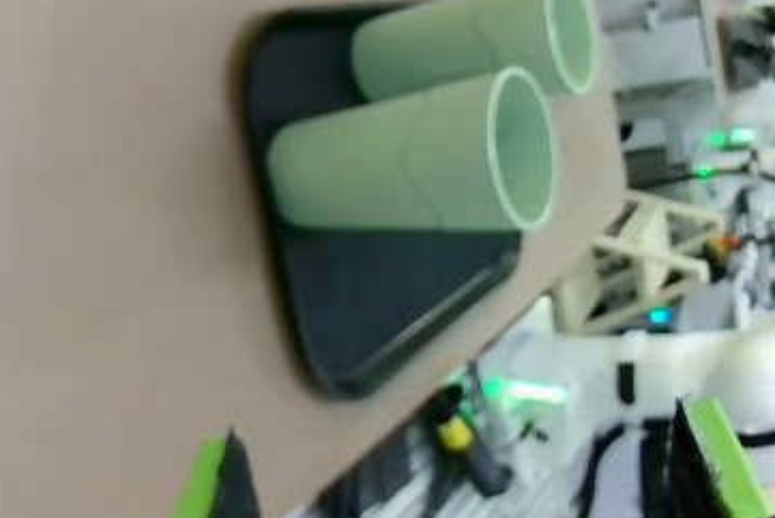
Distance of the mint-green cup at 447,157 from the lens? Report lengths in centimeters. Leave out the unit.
39.4
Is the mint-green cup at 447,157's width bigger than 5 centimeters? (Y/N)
Y
